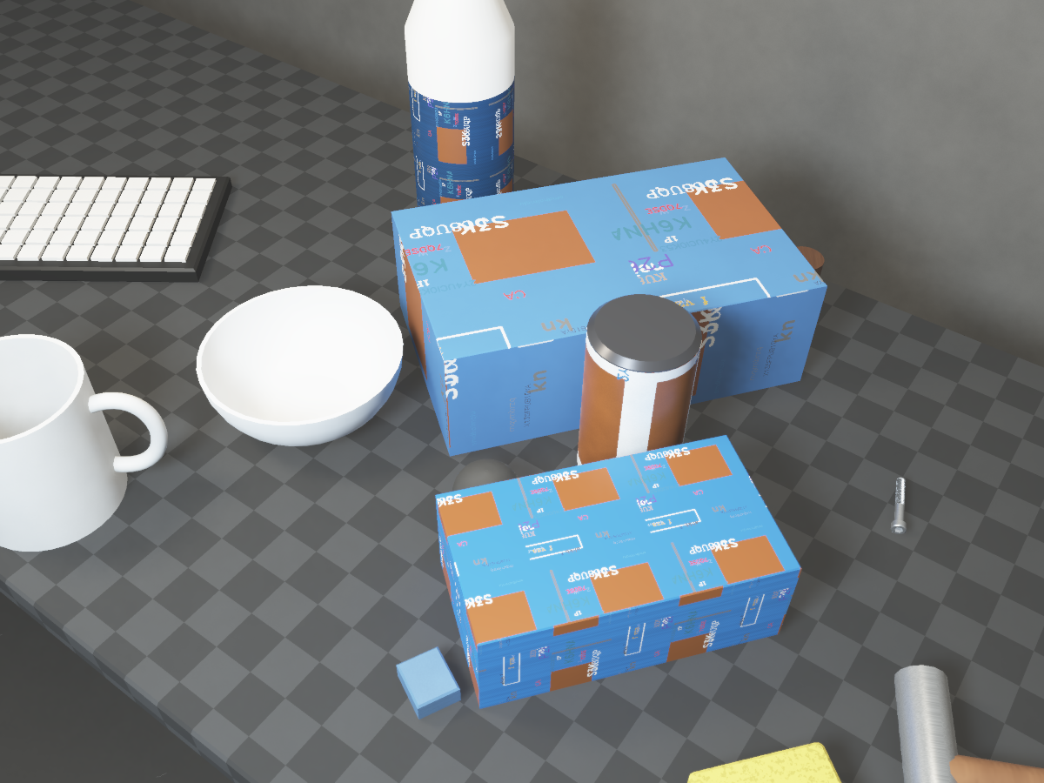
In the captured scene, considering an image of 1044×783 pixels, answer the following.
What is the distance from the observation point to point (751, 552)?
0.541 metres

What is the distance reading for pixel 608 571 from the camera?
532 millimetres

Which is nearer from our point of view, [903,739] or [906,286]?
[903,739]

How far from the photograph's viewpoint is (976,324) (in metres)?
1.001

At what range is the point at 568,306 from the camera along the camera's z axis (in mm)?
646

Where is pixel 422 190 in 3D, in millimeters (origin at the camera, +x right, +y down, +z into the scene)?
(-75, -152, 771)

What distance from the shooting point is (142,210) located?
0.835 metres

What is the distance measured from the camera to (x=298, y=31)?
1340mm

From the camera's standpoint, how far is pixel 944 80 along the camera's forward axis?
2.889ft

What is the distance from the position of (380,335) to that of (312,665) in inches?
9.40

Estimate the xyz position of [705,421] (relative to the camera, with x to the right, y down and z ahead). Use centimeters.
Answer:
(12.5, 2.1, 69.8)

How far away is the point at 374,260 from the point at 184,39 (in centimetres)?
44.4

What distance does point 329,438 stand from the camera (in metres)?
0.647

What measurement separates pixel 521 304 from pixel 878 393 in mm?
268

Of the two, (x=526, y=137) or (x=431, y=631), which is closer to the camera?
(x=431, y=631)

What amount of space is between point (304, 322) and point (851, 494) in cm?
39.0

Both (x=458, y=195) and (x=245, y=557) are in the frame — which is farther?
(x=458, y=195)
